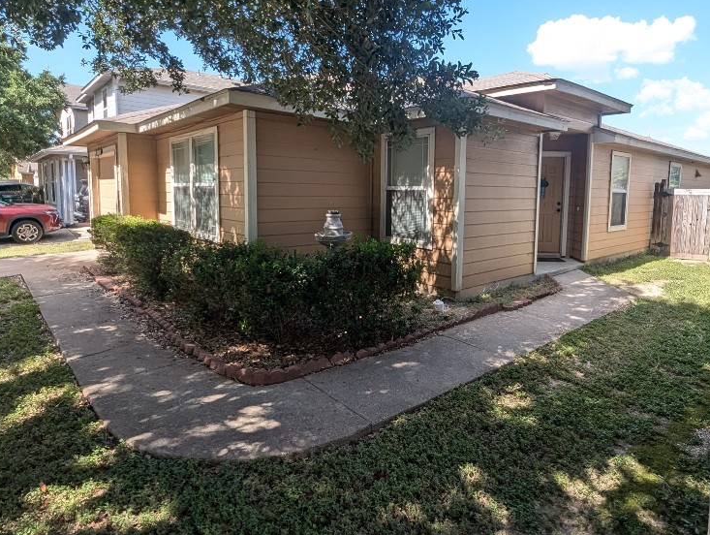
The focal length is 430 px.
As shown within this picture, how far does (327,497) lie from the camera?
2.44 metres

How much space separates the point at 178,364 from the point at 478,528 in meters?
3.06

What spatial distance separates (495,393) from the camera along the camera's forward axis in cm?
364

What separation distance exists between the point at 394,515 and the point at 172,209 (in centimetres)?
794

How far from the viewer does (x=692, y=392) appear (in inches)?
144

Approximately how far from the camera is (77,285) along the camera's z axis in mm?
7345

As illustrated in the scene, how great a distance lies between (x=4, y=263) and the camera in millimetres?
9192

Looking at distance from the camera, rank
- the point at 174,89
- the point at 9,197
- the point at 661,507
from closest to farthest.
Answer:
1. the point at 661,507
2. the point at 174,89
3. the point at 9,197

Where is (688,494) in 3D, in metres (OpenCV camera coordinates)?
(1.88, 1.26, 2.46)

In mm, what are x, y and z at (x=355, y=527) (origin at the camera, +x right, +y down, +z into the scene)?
(7, 1265, 2245)

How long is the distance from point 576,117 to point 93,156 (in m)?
13.0

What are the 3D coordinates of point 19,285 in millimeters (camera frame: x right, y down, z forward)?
(-5435, 244, 7242)

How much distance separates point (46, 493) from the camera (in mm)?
2501

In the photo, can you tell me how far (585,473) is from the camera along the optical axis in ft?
8.72

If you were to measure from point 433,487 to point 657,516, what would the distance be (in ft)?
3.83

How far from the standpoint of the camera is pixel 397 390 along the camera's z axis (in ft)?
12.1

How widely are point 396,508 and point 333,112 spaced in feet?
11.2

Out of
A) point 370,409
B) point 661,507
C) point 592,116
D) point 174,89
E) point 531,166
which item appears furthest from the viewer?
point 592,116

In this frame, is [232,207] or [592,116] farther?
[592,116]

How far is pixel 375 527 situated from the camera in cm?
225

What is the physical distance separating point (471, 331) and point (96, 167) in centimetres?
1237

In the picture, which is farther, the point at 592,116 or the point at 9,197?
the point at 9,197

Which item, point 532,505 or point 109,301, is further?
point 109,301
